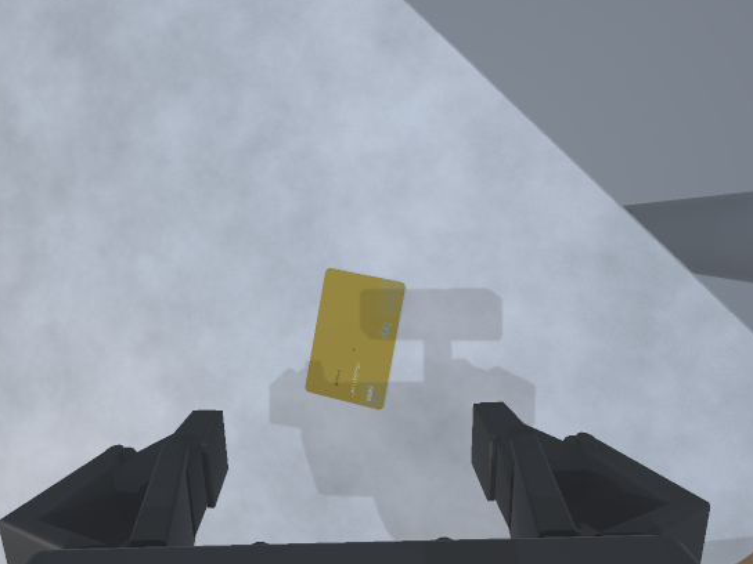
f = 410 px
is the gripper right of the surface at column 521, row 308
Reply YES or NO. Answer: NO.
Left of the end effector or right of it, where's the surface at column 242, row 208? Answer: The answer is left.
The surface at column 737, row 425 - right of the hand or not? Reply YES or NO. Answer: YES.
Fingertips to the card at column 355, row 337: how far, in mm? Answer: That's about 143 mm.
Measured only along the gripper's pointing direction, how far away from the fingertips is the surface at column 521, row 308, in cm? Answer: 12.7 cm.
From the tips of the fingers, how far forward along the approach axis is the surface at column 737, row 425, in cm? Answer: About 9.5 cm.
